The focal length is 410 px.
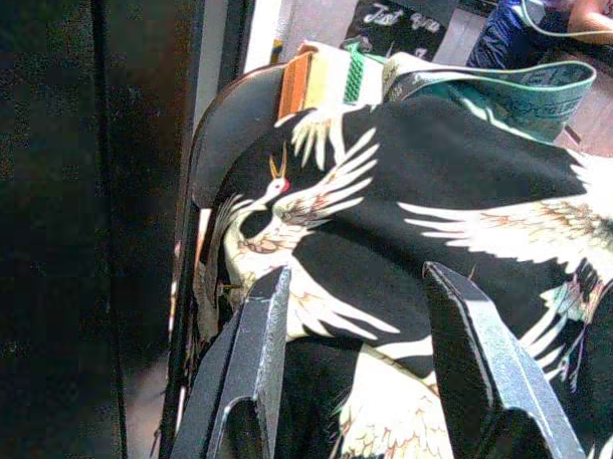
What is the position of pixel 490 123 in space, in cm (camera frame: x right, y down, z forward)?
(12.0, -7.0, 26.7)

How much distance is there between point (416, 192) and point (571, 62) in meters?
0.157

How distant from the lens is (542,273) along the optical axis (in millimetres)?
226

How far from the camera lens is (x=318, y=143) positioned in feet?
0.868

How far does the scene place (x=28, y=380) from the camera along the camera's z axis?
24.3 cm

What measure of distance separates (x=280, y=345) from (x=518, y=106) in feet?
0.872

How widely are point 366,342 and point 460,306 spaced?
5.02 inches

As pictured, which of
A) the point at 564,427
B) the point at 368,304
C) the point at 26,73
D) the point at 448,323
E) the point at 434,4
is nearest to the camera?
the point at 564,427

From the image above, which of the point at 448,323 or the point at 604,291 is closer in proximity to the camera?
the point at 448,323

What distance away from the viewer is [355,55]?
15.11 inches

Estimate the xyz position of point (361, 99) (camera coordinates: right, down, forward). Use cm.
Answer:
(5.1, -12.1, 38.4)

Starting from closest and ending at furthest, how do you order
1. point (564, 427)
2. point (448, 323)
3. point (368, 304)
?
point (564, 427) → point (448, 323) → point (368, 304)

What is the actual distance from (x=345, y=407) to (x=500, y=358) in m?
0.141

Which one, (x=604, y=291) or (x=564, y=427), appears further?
(x=604, y=291)

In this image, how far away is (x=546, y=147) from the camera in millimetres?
266

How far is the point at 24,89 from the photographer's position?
6.45 inches

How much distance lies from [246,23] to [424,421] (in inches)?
35.37

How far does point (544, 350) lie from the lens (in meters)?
0.216

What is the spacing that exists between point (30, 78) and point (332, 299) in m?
0.169

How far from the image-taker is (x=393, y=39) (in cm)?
112.0

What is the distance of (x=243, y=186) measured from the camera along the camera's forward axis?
0.964 feet

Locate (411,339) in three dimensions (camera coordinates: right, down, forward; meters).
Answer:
(0.053, 0.056, 0.208)
